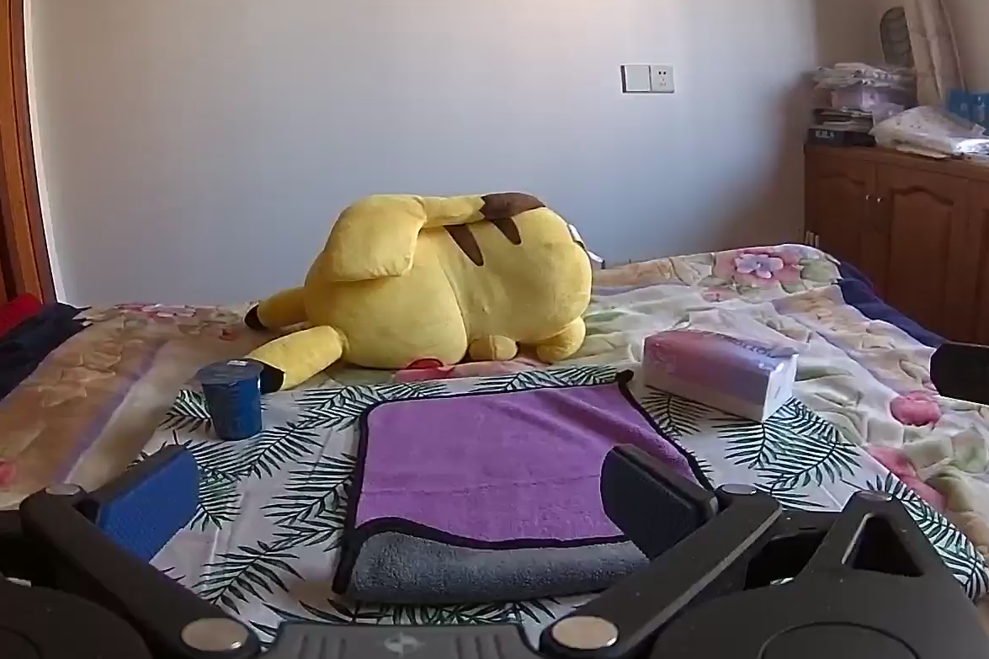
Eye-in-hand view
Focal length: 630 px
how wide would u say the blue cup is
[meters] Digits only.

0.057

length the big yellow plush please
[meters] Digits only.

0.384

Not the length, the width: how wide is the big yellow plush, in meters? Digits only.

0.214

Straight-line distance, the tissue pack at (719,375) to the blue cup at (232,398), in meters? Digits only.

0.486

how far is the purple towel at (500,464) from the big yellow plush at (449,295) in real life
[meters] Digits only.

0.323

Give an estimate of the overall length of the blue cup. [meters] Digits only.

0.081

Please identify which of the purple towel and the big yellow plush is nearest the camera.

purple towel

